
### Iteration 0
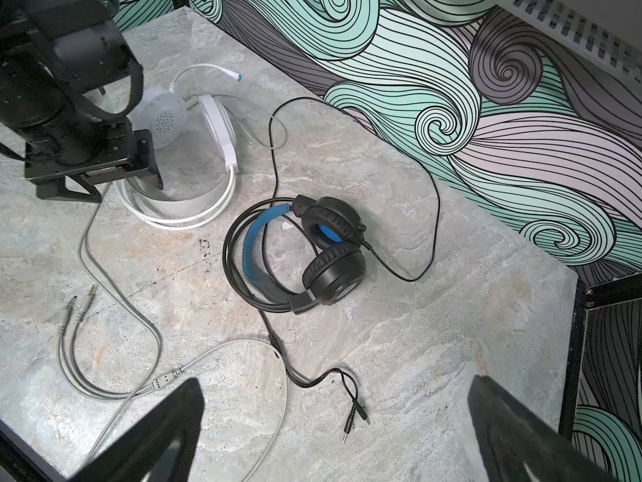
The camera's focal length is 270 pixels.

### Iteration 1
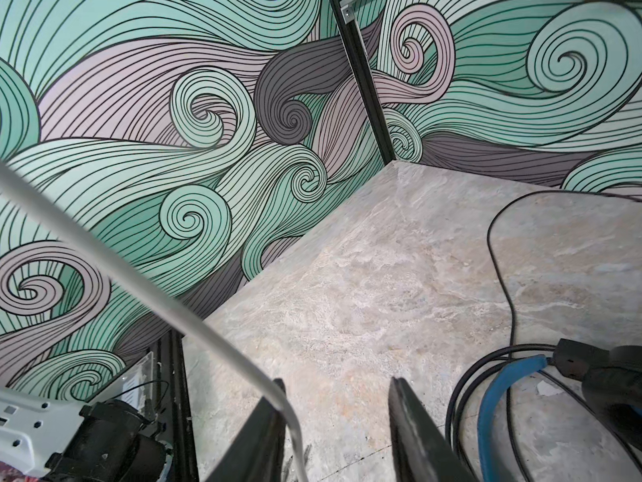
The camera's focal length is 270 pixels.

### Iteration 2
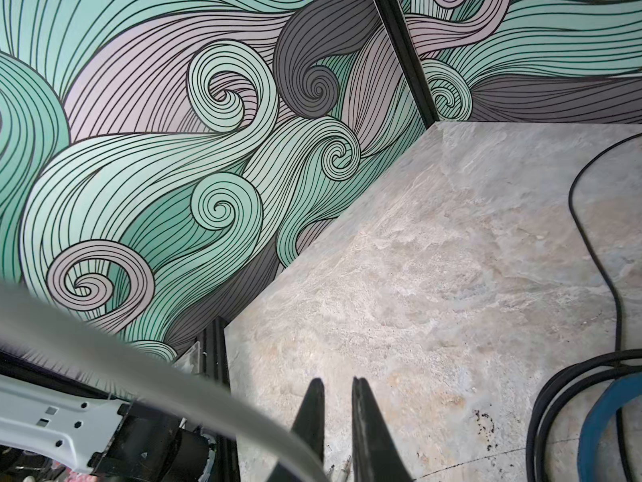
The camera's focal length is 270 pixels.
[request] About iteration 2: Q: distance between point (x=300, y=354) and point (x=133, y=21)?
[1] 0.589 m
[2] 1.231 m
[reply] [1] 0.589 m
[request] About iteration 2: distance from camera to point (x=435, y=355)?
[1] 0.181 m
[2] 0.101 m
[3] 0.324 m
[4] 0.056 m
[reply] [3] 0.324 m
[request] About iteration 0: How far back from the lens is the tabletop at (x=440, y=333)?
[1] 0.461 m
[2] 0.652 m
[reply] [1] 0.461 m
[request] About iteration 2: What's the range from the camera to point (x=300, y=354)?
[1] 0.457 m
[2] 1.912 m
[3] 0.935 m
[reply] [1] 0.457 m
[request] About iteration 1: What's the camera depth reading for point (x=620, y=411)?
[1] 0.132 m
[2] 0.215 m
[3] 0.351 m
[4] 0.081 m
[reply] [2] 0.215 m
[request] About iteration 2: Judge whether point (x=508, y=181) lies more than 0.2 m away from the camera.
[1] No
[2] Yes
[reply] [2] Yes
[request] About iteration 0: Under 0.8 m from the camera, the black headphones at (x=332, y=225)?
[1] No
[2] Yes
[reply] [2] Yes
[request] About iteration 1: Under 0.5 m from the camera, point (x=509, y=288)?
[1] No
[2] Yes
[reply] [2] Yes
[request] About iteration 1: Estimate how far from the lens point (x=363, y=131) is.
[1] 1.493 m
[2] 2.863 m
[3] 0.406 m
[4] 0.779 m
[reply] [4] 0.779 m
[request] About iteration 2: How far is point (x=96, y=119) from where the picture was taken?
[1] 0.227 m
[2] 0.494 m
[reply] [2] 0.494 m
